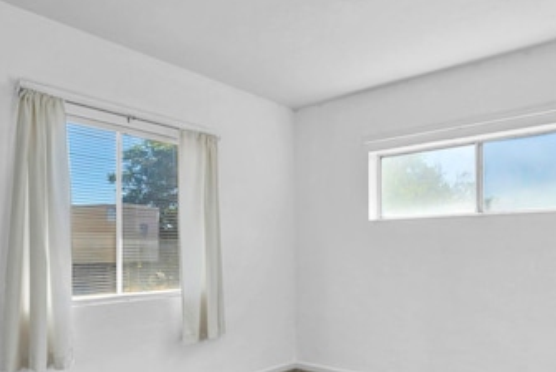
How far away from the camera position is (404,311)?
365 centimetres

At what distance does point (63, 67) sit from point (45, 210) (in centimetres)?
95

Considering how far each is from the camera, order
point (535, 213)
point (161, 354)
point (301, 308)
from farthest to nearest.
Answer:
point (301, 308)
point (161, 354)
point (535, 213)

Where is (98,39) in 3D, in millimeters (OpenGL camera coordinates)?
(-1153, 947, -3482)

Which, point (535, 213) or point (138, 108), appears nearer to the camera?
point (535, 213)

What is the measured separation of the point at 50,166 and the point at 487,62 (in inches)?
119

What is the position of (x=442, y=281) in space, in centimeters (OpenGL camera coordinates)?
(132, -76, -343)

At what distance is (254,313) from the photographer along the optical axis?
13.7ft

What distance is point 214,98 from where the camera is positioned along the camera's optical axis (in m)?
4.13

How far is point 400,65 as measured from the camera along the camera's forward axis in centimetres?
357

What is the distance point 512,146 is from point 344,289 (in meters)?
1.91

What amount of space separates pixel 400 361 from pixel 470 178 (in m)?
1.63

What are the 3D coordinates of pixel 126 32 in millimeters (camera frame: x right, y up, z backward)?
(-940, 966, -3364)

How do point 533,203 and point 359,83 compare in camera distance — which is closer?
point 533,203

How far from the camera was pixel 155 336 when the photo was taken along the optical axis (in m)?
3.49

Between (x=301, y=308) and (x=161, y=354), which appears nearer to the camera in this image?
(x=161, y=354)

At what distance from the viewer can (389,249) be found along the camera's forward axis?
12.5ft

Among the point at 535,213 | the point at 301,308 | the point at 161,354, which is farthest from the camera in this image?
the point at 301,308

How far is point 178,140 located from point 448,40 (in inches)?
83.6

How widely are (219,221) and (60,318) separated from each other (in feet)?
4.62

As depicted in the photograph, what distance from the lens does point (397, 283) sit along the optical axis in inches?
147

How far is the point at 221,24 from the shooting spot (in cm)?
314

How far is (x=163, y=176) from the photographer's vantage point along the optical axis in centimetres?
373
